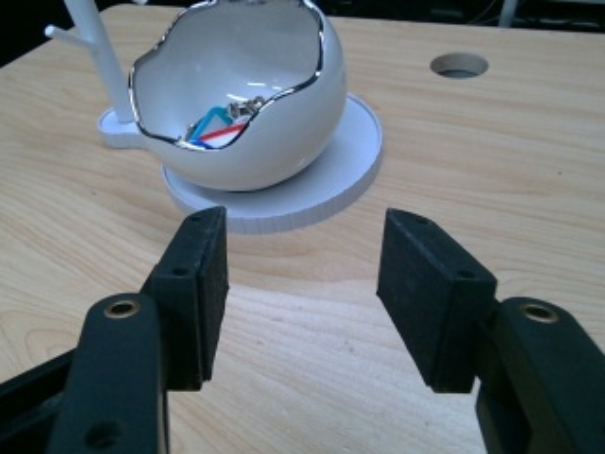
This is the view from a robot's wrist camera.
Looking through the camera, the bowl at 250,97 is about 31.7 cm away.
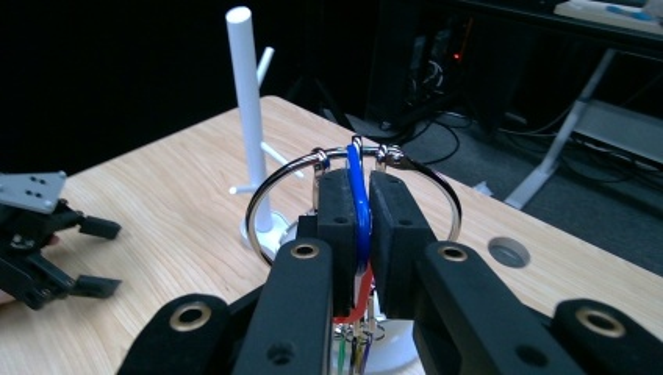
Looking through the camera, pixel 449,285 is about 6.2 cm away.
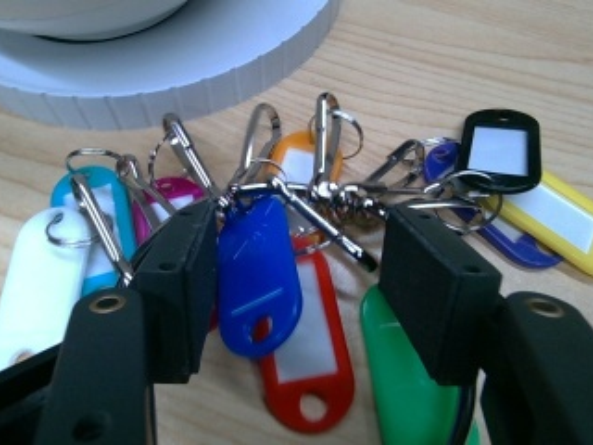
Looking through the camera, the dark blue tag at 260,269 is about 9.9 cm away.
